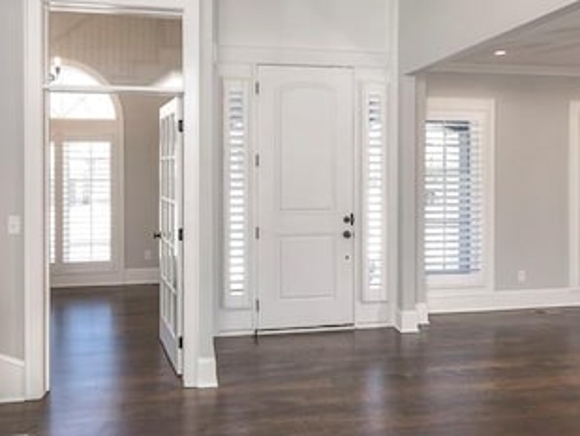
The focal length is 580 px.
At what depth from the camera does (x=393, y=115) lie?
5347 millimetres

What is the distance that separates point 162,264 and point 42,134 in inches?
64.0

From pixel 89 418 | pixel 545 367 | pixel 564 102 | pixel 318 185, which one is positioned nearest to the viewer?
pixel 89 418

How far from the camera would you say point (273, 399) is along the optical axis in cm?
390

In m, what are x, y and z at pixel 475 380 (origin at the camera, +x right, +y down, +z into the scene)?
(1.33, 1.15, 4.21)

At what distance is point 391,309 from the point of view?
559cm

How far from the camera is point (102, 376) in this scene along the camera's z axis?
430 cm

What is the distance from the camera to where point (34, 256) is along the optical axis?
153 inches

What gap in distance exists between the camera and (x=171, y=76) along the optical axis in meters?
7.20

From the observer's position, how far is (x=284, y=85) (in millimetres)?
5165

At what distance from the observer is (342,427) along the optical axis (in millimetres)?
3476

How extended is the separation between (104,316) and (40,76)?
2.93 meters

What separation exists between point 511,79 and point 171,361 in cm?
450

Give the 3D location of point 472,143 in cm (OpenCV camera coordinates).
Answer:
(196, -81, 613)

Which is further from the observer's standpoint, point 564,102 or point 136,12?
point 564,102

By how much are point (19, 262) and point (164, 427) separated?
147 centimetres

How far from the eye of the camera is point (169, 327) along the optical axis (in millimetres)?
4627

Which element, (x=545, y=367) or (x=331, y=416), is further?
(x=545, y=367)

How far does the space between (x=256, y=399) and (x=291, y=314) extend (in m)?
1.54

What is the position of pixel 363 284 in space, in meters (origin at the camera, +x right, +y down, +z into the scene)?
(0.69, 0.62, 5.51)

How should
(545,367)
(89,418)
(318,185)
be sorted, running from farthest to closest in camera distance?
1. (318,185)
2. (545,367)
3. (89,418)

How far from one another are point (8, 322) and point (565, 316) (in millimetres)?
5132

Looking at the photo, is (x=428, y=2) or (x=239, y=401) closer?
(x=239, y=401)
